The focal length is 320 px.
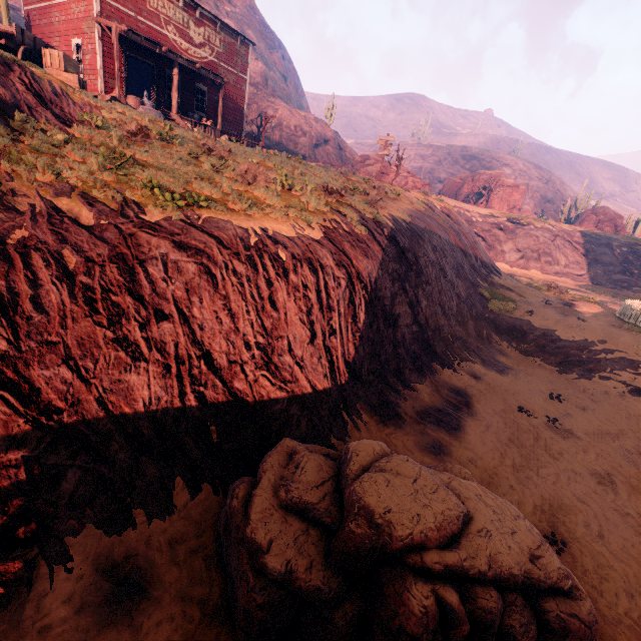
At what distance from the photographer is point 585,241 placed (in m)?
35.0

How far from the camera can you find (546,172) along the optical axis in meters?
63.6

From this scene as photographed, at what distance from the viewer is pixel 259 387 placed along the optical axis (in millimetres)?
7129

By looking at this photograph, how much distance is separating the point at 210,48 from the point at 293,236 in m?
19.8

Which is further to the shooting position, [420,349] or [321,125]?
[321,125]

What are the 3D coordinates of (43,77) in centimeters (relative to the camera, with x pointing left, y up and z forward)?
(897, 787, 1038)

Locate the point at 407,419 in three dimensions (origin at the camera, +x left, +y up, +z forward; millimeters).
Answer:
(-2530, -2881, 9359)

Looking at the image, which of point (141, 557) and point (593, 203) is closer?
point (141, 557)

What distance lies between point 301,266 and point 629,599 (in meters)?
9.11

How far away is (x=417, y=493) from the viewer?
461 centimetres

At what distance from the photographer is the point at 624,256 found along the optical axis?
3344cm

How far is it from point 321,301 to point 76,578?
6726 mm

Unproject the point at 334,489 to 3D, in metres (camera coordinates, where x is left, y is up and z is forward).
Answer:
(-0.21, -2.58, 4.89)

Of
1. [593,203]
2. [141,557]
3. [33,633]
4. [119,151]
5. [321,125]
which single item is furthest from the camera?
[593,203]

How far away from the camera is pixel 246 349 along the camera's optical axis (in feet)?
23.5

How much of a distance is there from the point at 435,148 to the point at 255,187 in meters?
69.4

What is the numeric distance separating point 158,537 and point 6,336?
3.95 metres

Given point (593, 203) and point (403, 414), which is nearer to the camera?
point (403, 414)

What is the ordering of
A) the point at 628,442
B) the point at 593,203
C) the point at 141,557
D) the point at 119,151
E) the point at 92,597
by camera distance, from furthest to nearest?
1. the point at 593,203
2. the point at 628,442
3. the point at 119,151
4. the point at 141,557
5. the point at 92,597

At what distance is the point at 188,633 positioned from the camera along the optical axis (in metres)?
4.25

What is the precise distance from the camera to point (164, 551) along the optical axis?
16.5ft

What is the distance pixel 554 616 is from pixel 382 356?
703 centimetres

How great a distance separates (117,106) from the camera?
12.4m
